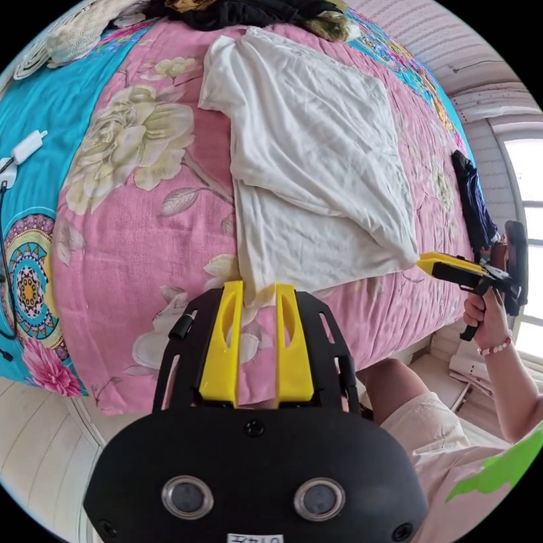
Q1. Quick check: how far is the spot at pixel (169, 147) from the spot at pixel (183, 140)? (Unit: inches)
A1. 0.8 in

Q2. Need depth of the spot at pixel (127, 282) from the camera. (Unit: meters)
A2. 0.170 m

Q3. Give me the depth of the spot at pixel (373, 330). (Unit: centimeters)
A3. 33.6 cm

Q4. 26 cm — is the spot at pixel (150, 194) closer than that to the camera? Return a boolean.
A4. true

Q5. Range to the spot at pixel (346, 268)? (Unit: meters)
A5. 0.276 m

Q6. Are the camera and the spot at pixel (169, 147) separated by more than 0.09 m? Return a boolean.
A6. true

